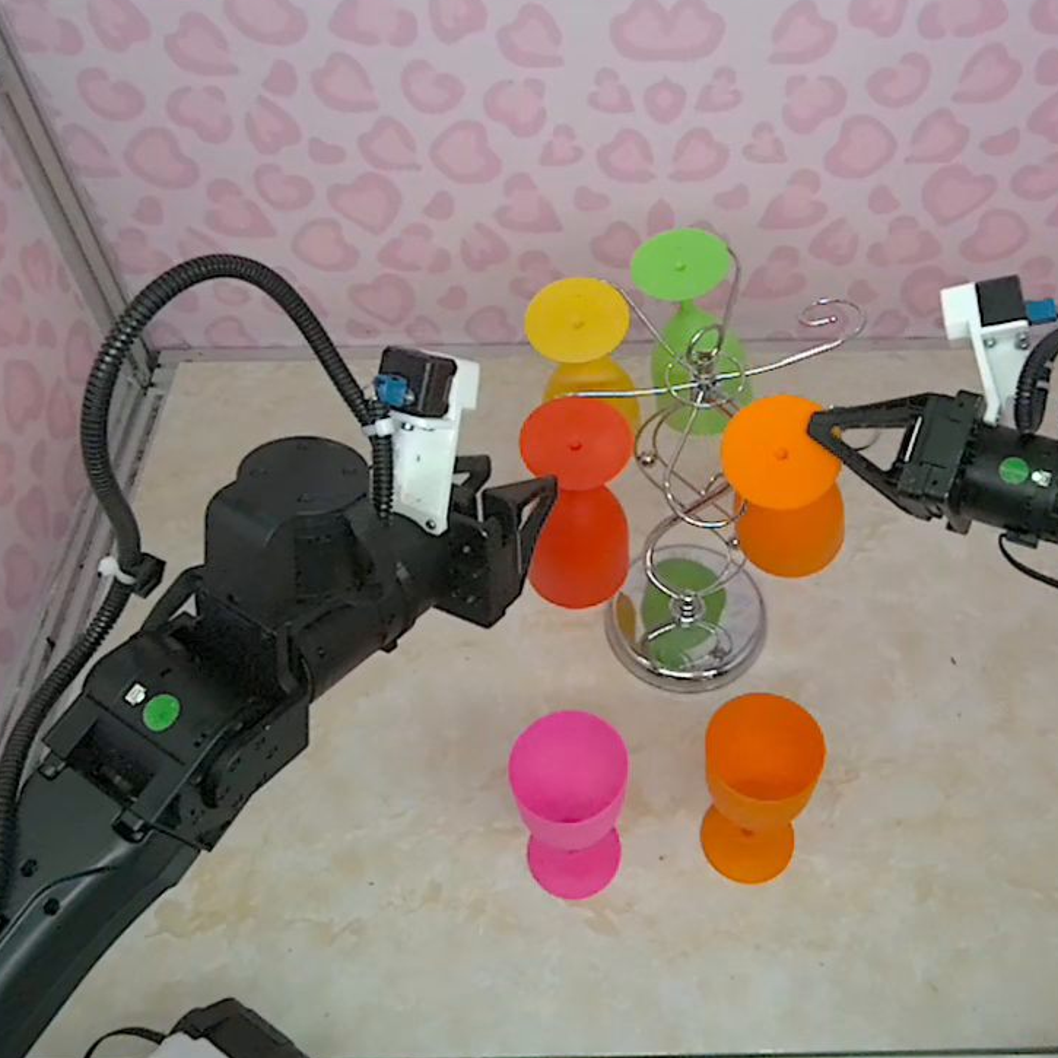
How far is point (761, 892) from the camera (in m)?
0.859
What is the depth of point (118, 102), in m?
1.019
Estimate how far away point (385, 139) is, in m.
1.056
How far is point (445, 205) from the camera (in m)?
1.117
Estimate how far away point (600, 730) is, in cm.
76.7
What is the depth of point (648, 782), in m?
0.913
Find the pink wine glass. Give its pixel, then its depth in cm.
(568, 769), 82.7 cm
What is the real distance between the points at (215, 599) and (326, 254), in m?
0.746
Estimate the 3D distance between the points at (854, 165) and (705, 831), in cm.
64.8
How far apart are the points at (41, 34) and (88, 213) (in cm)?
19.2
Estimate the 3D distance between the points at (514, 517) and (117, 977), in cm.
53.6
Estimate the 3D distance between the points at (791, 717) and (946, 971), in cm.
24.4
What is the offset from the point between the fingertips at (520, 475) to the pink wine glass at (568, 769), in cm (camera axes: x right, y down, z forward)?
2.4, 22.8, 16.3
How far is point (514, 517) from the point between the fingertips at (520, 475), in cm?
8.3
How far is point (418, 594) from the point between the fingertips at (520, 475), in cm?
13.1
